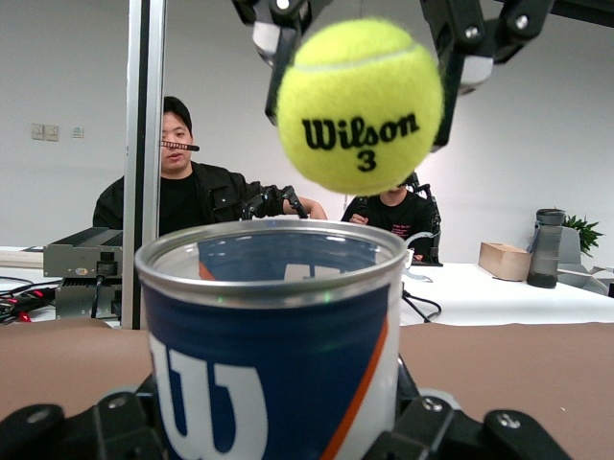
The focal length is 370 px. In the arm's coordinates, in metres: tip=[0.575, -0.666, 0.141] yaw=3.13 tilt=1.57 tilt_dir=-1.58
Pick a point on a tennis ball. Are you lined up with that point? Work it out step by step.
Tennis ball: at (359, 105)
Where the gripper would land if lowered vertically: (286, 374)
Error right in the picture: about 0.020 m
Error up in the picture: about -0.012 m (measured parallel to the ground, though from here the point appears above the landing spot)
Picture right, in the arm's axes = (cos(yaw), sin(yaw)) = (cos(3.13), sin(3.13)) = (-1.000, 0.012)
Picture up, in the arm's axes = (-sin(yaw), cos(yaw)) = (-0.012, -1.000)
Move = error right * picture right + error up * picture up = 0.020 * (-1.000, 0.012) + (-0.012) * (-0.012, -1.000) = (-0.020, 0.012) m
Target = tip + move = (0.575, -0.666) + (-0.020, 0.012) = (0.555, -0.654) m
Length of the move = sqrt((-0.020)^2 + 0.012^2) = 0.023 m
Lined up (within 0.02 m)? 0.023 >= 0.02, so no
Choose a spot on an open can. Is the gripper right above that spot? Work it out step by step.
Open can: at (274, 336)
Where the gripper would land if lowered vertically: (286, 374)
Error right in the picture: about -0.001 m
Error up in the picture: about -0.077 m (measured parallel to the ground, though from here the point appears above the landing spot)
Picture right, in the arm's axes = (cos(yaw), sin(yaw)) = (cos(3.13), sin(3.13)) = (-1.000, 0.012)
Picture up, in the arm's axes = (-sin(yaw), cos(yaw)) = (-0.012, -1.000)
Move = error right * picture right + error up * picture up = -0.001 * (-1.000, 0.012) + (-0.077) * (-0.012, -1.000) = (0.002, 0.077) m
Target = tip + move = (0.575, -0.666) + (0.002, 0.077) = (0.577, -0.589) m
Length of the move = sqrt(0.002^2 + 0.077^2) = 0.077 m
Lined up (within 0.02 m)? 0.077 >= 0.02, so no
